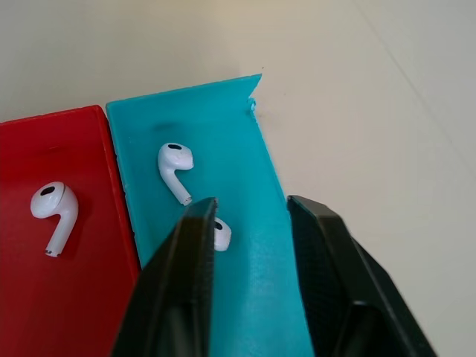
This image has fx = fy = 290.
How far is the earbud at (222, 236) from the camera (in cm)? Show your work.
Actual span ≈ 1.5 cm
Edges: (222, 251), (223, 222)
Span in the image = √((223 - 222)² + (251 - 222)²) = 29 px
Distance from the camera = focal length · actual span / span in the image = 290 · 1.5 / 29 = 15.0 cm
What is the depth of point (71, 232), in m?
0.154
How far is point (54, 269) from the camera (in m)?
0.149
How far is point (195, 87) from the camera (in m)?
0.155
